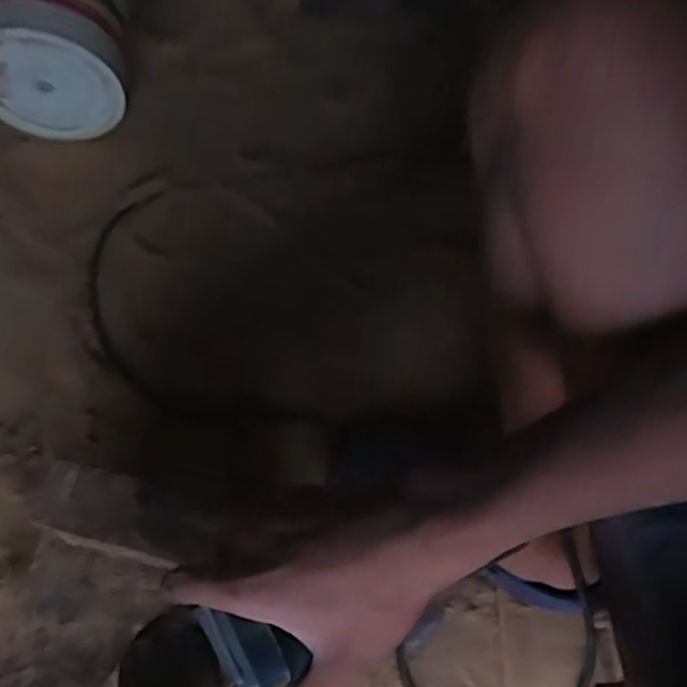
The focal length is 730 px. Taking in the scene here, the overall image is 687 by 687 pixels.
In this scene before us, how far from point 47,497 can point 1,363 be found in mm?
281

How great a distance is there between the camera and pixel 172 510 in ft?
1.879

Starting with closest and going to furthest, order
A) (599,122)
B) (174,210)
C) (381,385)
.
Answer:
(599,122) → (381,385) → (174,210)

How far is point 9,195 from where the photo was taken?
87.1 cm

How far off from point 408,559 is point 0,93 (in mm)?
769

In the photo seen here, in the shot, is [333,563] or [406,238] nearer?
[333,563]

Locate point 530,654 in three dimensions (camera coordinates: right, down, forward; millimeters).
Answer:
(177, 295, 672)

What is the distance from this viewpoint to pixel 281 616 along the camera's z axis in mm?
342

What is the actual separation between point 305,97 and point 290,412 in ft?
1.299

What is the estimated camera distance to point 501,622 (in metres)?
0.678

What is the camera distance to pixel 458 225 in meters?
0.860

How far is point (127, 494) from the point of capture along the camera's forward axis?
0.572 meters

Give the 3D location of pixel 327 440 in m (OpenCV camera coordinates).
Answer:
(-0.017, 0.105, 0.768)

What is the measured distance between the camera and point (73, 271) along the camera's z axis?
0.832 m

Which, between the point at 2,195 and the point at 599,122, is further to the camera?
the point at 2,195

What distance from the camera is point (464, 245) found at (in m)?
0.851

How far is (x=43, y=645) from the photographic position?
52.7 cm

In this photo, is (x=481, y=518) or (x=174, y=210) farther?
(x=174, y=210)

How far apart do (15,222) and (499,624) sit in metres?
0.704

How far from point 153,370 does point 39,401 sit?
0.129m

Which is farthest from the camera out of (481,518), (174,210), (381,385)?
(174,210)

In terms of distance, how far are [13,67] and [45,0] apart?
0.265 feet

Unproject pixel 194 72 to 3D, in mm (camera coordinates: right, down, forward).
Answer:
(-184, -320, 944)
